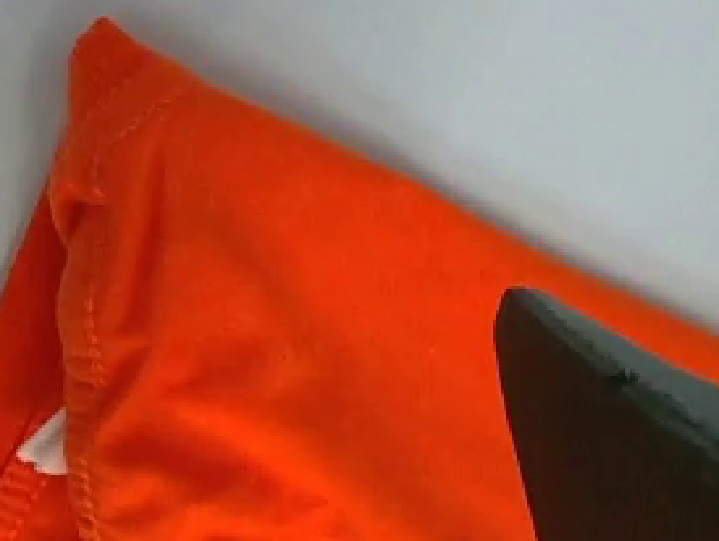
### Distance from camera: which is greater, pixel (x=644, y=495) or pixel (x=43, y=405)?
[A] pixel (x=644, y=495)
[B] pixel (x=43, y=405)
[B]

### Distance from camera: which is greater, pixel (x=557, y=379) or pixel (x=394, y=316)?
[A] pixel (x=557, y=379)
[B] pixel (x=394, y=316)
[B]

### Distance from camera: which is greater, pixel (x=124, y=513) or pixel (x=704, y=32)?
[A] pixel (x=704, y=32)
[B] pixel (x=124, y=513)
[A]

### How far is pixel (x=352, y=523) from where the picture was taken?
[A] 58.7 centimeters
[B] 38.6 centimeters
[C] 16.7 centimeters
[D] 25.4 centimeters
[D]

